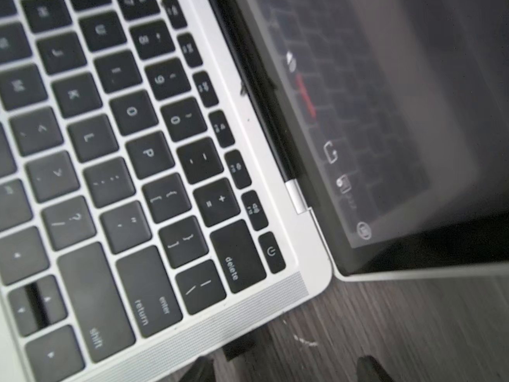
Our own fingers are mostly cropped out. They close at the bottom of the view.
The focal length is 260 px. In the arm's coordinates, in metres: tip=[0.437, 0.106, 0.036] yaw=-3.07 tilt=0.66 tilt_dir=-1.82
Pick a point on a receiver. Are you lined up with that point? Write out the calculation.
Receiver: pixel (246, 342)
Going straight down, the gripper lands at: (280, 348)
Error right in the picture ≈ -0.015 m
Error up in the picture ≈ 0.004 m
Picture right, in the arm's axes = (cos(yaw), sin(yaw)) = (cos(-3.07), sin(-3.07)) = (-0.997, -0.072)
Picture up, in the arm's axes = (-sin(yaw), cos(yaw)) = (0.072, -0.997)
Move = error right · picture right + error up · picture up = -0.015 · (-0.997, -0.072) + 0.004 · (0.072, -0.997) = (0.015, -0.003) m
New position = tip + move = (0.437, 0.106) + (0.015, -0.003) = (0.452, 0.103) m
Length of the move = √(0.015² + (-0.003)²) = 0.015 m
Lined up (within 0.02 m)? 0.015 < 0.02, so yes
